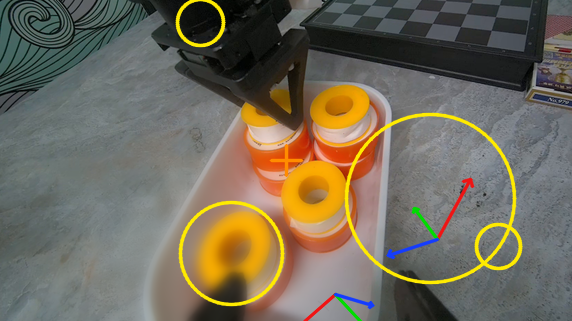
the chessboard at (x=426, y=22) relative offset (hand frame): 17 cm right, 9 cm up, 35 cm forward
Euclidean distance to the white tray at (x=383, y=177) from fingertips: 10 cm
